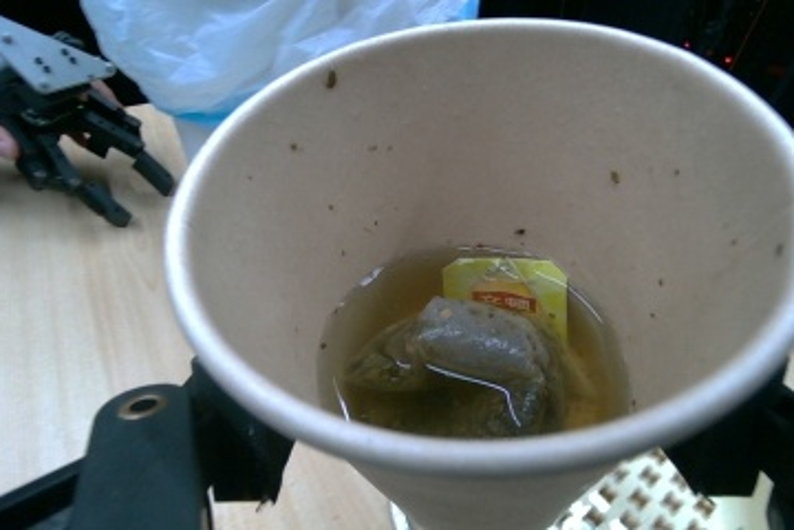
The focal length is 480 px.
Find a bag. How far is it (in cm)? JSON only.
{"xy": [201, 49], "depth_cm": 25.9}
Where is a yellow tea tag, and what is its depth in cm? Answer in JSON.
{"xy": [519, 283], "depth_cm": 13.2}
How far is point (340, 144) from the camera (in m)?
0.095
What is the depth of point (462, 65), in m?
0.094
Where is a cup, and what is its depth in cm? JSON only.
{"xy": [552, 138], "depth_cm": 10.0}
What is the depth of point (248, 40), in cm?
25.2
